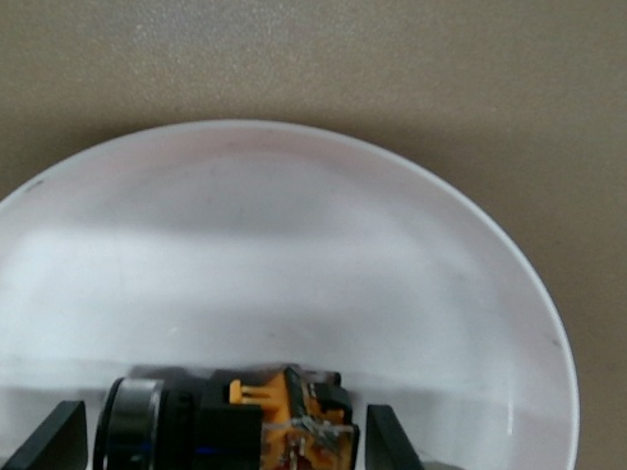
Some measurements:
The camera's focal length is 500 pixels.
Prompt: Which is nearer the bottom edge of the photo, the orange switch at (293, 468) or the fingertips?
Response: The orange switch at (293, 468) is nearer the bottom of the photo than the fingertips.

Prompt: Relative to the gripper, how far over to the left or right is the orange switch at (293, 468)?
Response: To line the gripper up with the orange switch at (293, 468), it needs to move 0.7 inches to the right.

